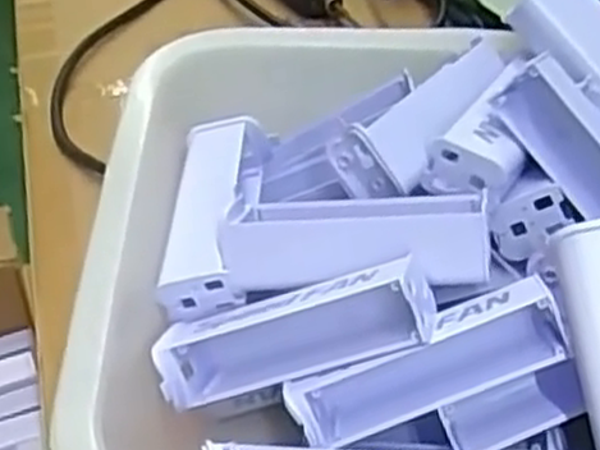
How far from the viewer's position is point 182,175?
43.0 cm

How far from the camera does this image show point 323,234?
36.6cm

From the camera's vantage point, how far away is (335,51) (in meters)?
0.46

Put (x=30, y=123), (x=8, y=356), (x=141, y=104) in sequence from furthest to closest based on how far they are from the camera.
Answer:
(x=8, y=356), (x=30, y=123), (x=141, y=104)

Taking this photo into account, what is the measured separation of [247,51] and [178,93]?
0.04 m

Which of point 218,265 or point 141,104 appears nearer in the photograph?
point 218,265

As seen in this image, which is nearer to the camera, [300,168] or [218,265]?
[218,265]

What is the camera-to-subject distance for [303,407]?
1.137 feet

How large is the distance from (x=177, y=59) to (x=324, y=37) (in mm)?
69

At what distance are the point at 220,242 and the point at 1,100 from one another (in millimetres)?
1603

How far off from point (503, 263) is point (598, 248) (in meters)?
0.08

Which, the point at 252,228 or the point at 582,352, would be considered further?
the point at 252,228

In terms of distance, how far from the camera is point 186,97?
44.8 centimetres

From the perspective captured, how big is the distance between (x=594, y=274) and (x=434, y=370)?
7.3 centimetres

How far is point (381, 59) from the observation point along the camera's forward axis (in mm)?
457

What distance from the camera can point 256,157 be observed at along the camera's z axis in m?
0.46

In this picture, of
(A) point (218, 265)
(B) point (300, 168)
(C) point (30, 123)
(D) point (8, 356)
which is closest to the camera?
(A) point (218, 265)

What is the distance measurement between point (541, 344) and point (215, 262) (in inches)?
5.03

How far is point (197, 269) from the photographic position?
376 millimetres

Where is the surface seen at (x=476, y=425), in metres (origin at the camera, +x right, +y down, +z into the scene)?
(0.068, 0.077, 0.371)

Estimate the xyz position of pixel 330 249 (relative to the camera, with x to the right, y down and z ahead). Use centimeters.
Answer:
(1.2, 0.9, 36.5)

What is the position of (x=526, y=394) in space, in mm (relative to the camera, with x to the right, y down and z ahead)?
(87, 65, 369)

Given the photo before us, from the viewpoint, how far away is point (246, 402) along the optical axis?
15.48 inches
